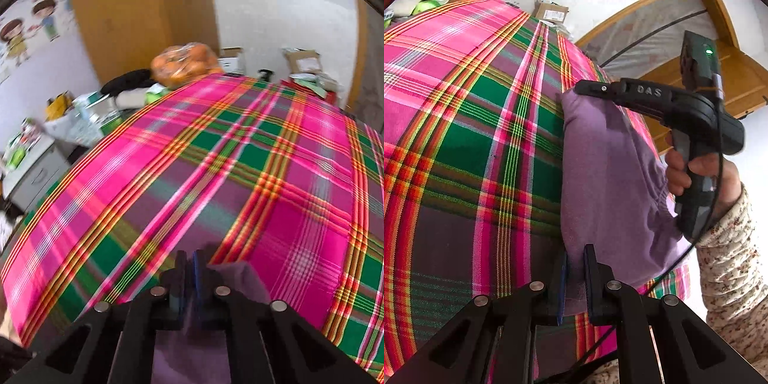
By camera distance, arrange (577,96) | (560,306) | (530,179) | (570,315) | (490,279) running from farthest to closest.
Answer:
(577,96) > (530,179) > (570,315) > (490,279) > (560,306)

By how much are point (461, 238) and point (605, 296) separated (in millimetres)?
85

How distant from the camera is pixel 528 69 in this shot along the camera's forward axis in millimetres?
211

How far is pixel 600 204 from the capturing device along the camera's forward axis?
15.2 cm

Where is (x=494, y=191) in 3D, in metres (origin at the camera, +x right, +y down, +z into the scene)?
(-0.056, -0.001, 0.118)

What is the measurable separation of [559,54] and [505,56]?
19.1cm

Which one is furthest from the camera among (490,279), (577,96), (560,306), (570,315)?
(577,96)

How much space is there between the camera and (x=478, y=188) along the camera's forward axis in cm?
11.0

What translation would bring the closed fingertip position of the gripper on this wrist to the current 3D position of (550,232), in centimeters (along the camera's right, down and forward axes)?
(-2.1, -1.1, 1.1)

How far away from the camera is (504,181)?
0.127 metres

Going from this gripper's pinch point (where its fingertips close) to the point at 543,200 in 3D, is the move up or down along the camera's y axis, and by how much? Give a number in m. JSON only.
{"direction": "up", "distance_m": 0.035}

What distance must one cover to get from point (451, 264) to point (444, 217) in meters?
0.027

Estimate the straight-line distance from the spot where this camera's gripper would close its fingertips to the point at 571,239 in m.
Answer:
0.010

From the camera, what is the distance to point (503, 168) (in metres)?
0.130

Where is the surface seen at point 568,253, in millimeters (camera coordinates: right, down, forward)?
(-5, 43, 123)

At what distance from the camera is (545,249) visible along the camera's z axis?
13.0cm

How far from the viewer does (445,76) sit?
0.362ft

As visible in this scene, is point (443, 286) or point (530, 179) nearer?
point (443, 286)

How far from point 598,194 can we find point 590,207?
0.016 metres

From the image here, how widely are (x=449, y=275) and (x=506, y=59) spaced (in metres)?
0.248

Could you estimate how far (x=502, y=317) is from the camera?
2.40 inches

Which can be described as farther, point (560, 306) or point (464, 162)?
point (464, 162)

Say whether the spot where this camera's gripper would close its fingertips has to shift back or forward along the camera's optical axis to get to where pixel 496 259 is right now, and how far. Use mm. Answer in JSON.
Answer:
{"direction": "back", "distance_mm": 28}

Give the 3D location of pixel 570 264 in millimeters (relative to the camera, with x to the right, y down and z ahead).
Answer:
(-4, 50, 119)

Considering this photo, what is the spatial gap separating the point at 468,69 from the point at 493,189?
13.7cm

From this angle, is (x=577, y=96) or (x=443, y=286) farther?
(x=577, y=96)

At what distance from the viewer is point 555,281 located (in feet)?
0.282
